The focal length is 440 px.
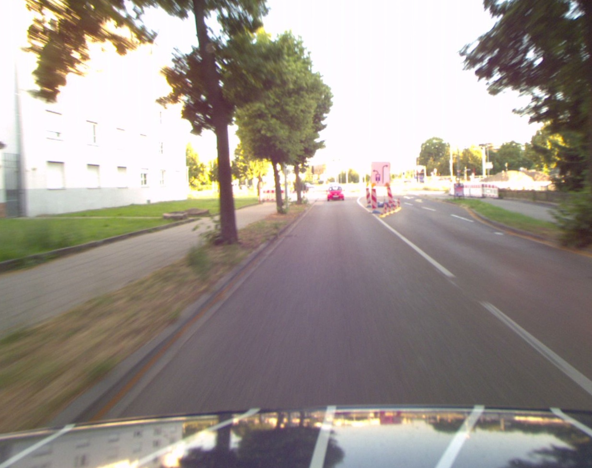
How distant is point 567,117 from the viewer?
10.5 meters

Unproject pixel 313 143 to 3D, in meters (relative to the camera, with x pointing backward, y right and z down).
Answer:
(-28.97, 1.27, -6.19)

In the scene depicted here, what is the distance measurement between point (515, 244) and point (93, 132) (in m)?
26.7

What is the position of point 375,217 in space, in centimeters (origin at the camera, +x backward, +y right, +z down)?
(-1948, 368, -77)

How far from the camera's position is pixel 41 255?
10.1 meters

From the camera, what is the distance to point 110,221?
19370 millimetres

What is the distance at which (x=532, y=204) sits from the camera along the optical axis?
2214cm

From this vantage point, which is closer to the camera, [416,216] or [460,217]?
[460,217]

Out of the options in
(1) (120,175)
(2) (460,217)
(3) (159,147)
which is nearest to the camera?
(2) (460,217)

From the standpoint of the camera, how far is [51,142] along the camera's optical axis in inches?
946

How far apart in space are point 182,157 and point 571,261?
1571 inches

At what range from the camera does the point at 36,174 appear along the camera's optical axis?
22954 mm

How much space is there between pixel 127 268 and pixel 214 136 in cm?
344

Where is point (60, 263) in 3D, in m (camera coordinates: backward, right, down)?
(-10.01, -5.01, 0.59)

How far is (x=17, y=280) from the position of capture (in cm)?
844

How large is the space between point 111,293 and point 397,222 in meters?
12.4

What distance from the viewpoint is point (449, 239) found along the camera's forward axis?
12.0 metres

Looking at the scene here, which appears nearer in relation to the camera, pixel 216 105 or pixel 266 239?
pixel 216 105

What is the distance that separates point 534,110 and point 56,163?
23829 millimetres

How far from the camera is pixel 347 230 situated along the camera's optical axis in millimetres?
15250

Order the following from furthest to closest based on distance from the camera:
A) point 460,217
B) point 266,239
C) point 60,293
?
point 460,217 → point 266,239 → point 60,293

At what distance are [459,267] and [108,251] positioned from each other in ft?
27.6

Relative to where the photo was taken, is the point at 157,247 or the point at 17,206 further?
the point at 17,206
